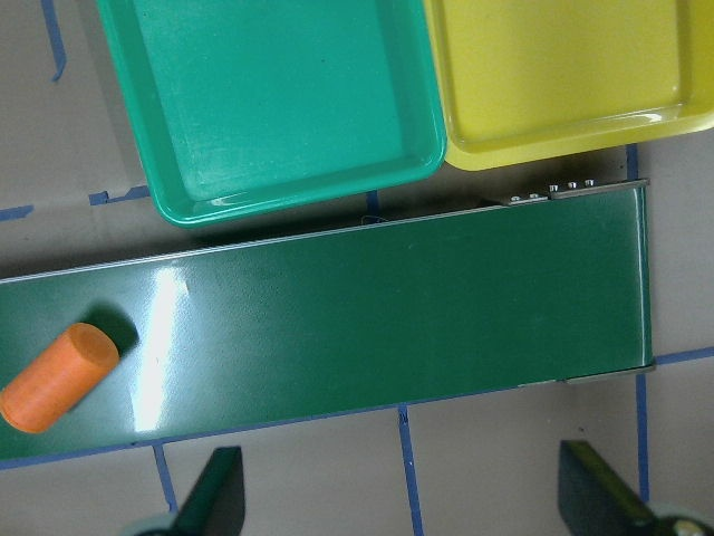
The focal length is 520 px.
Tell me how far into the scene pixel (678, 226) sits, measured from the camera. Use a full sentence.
The depth of pixel (678, 226) is 478 millimeters.
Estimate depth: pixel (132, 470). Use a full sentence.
The distance from the camera to pixel (132, 470) is 513 millimeters.
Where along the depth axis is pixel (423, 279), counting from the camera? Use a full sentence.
Pixel (423, 279) lies at roughly 411 millimeters from the camera.
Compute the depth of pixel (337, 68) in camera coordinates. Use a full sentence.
Relative to the camera, pixel (337, 68) sits at a depth of 438 millimeters.
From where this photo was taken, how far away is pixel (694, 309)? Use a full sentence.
Pixel (694, 309) has a depth from the camera of 495 millimeters.
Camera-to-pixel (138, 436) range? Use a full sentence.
The camera sees pixel (138, 436) at a depth of 434 millimeters.
